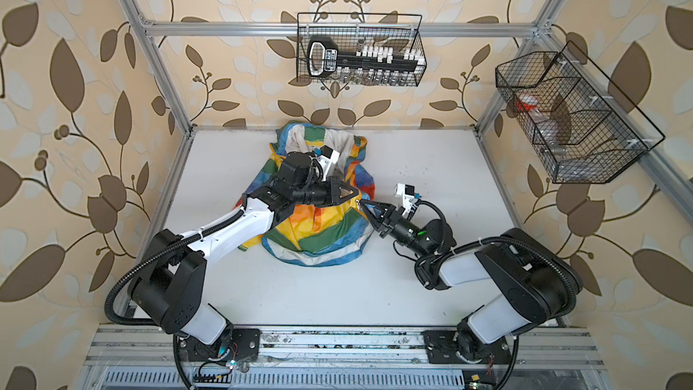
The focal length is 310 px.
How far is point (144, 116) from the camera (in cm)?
100.2
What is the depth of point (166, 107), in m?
1.13
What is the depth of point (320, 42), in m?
0.81
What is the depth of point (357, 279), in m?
0.86
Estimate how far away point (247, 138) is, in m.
1.20
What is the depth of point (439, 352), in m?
0.74
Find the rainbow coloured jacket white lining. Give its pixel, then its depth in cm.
(338, 234), 92.4 cm
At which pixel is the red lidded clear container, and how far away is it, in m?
(528, 102), 0.819 m
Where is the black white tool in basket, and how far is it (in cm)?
(324, 57), 84.4 cm
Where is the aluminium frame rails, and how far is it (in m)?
(554, 369), 0.761 m
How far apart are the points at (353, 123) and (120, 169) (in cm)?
81.6
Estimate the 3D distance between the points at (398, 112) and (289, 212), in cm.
72.7
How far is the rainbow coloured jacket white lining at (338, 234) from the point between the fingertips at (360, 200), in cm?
18.3
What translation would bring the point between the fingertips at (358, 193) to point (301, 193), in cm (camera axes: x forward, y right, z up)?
-9.0, -14.0, 0.9
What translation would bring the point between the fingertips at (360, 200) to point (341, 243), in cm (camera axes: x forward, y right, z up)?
11.2, -4.1, -14.1
